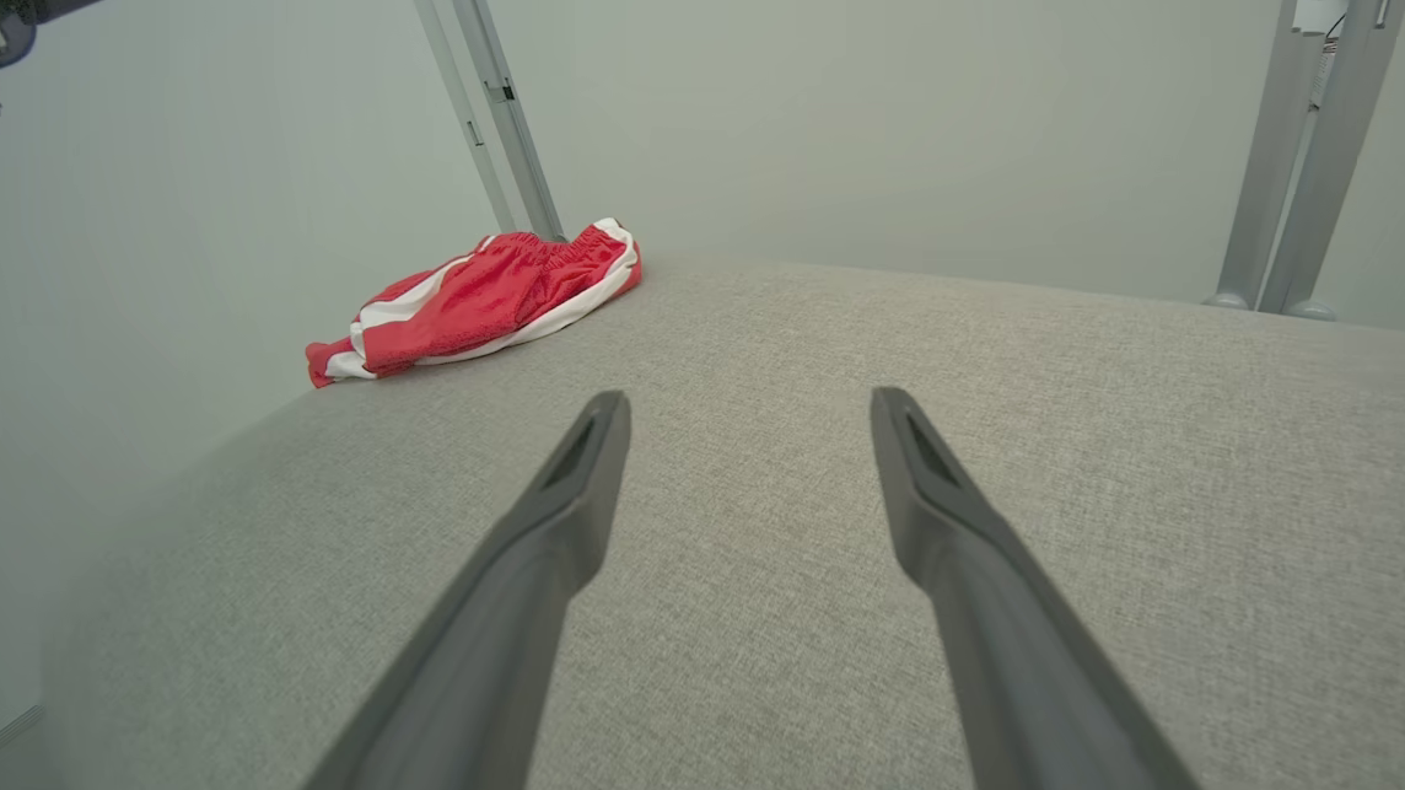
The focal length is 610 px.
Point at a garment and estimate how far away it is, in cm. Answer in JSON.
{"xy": [523, 285], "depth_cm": 42.8}
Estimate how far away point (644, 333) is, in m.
0.410
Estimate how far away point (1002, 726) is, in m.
0.060
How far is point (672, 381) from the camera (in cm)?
34.7
